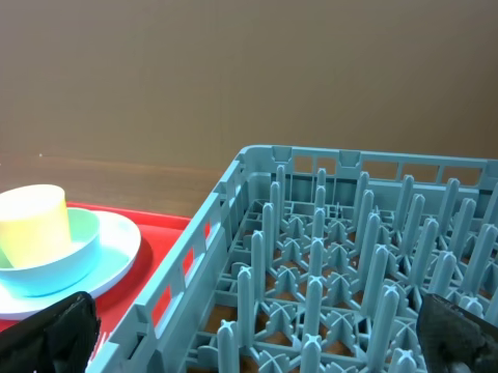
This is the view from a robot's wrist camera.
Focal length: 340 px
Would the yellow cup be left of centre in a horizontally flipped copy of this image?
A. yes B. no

B

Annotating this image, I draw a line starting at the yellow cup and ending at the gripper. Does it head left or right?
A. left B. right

B

